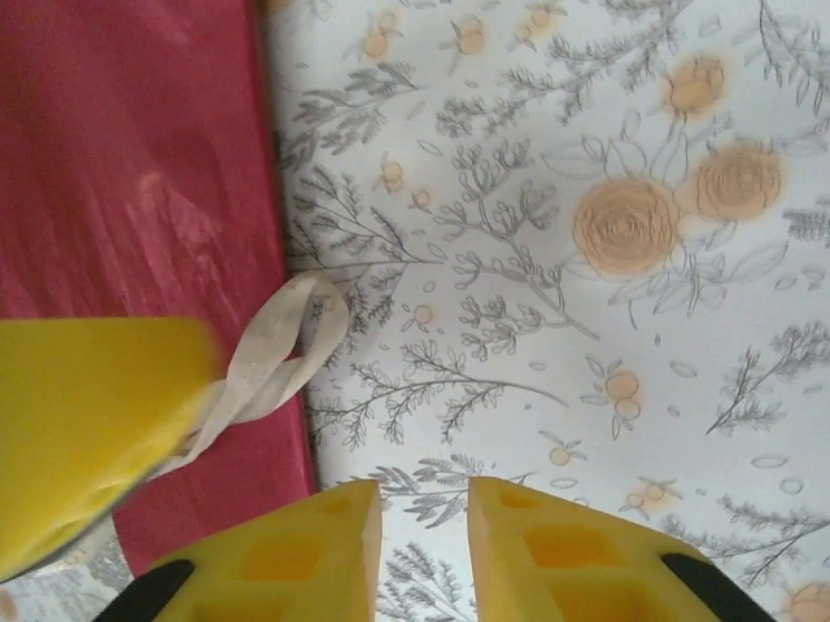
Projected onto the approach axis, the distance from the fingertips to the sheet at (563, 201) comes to 14 cm.
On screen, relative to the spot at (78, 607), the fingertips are higher.
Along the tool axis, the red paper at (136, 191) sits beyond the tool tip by 22 cm.
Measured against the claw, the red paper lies left.
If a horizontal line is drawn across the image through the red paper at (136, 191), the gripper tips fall below it.
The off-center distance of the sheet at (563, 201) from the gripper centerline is 6 cm to the right.
